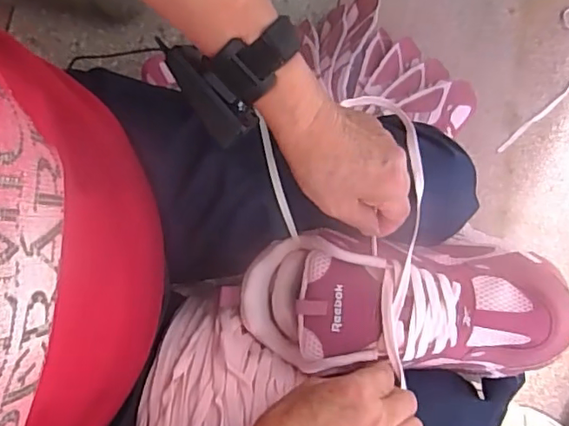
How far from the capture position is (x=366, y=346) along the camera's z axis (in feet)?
1.390

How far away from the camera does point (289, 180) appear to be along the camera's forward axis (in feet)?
1.475

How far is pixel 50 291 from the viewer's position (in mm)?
257

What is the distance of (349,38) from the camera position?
32.15 inches

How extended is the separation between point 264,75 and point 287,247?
0.585 feet

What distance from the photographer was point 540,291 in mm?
435

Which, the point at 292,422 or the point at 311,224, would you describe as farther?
the point at 311,224

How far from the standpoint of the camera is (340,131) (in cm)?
35.9

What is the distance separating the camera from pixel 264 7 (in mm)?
328

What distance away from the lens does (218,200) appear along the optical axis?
1.486ft

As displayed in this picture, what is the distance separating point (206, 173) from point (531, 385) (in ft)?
2.288

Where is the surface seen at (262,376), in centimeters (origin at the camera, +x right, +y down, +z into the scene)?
(-1.5, 12.0, 43.4)

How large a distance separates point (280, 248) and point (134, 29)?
0.670m

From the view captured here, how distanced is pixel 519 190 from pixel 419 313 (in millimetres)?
583

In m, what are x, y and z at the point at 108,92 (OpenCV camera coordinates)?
(-0.146, -0.101, 0.489)

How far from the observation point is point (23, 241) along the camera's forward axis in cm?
23.2

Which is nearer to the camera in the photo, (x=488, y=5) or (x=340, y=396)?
(x=340, y=396)

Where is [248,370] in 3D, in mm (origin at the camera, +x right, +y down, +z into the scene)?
(-26, 116, 432)

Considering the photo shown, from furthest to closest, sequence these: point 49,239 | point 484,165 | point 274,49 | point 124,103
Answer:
point 484,165
point 124,103
point 274,49
point 49,239

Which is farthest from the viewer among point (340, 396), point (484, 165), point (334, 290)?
point (484, 165)

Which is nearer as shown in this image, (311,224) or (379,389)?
(379,389)

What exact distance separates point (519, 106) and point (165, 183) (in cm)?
69.9

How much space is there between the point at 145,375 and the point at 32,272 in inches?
8.97
